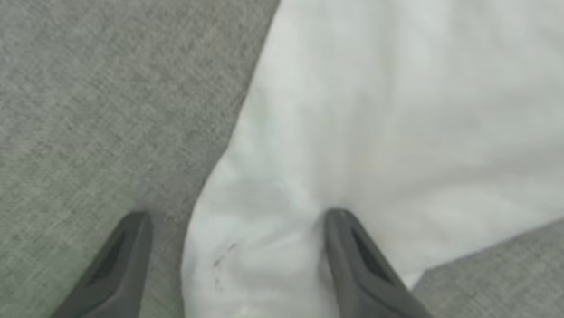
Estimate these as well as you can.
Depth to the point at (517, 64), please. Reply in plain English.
9.3 cm or so.
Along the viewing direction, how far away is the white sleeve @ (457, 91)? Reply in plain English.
Maybe 9.3 cm.
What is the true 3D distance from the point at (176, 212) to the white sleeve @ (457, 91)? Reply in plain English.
I'd say 6.1 cm.
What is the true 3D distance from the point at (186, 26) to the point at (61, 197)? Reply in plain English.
Roughly 4.5 cm.
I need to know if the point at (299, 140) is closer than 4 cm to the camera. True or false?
False.
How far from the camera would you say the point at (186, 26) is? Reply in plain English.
About 8.8 cm from the camera.
